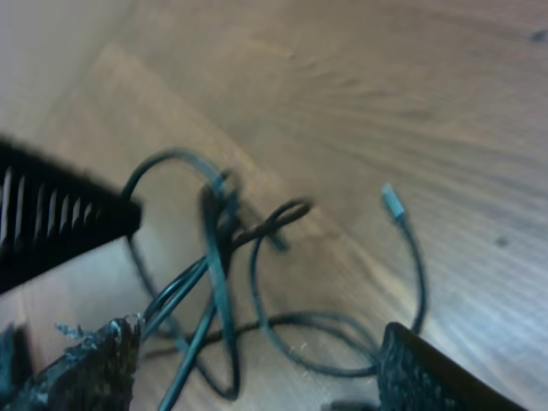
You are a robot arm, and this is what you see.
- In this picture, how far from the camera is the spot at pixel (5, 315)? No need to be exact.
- 20 in.
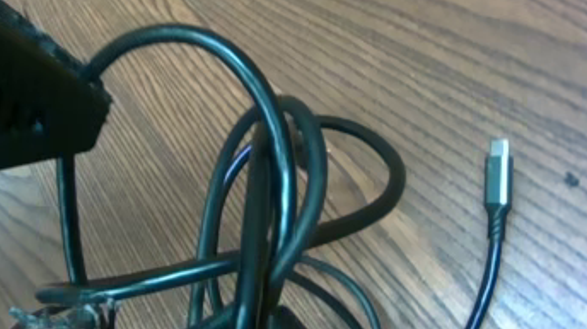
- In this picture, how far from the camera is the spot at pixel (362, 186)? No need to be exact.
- 11 in.
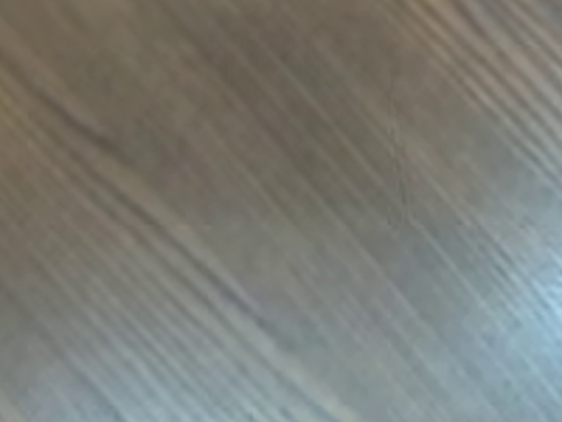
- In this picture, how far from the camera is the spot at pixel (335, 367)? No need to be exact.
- 15 in.
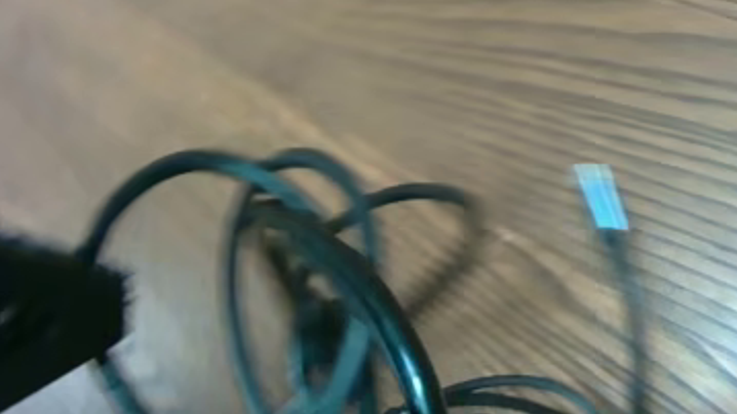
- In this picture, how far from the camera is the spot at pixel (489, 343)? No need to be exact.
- 11 in.
